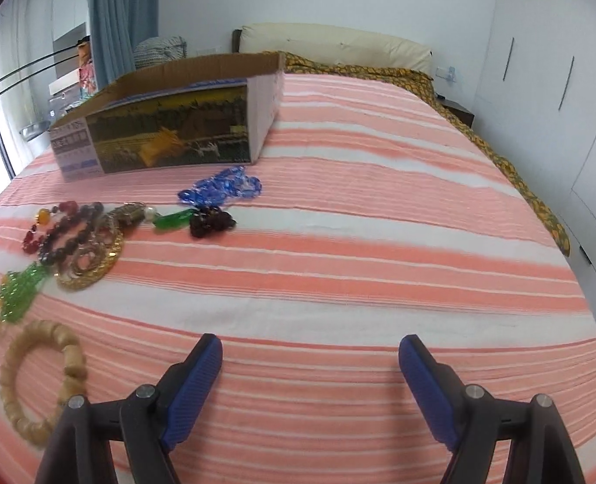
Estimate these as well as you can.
camera depth of the spot at (293, 350): 12 centimeters.
depth at the spot at (219, 327): 13 centimeters.
distance camera to the spot at (139, 178): 24 centimeters.
line length the spot at (139, 178) to the spot at (219, 327): 20 centimeters.
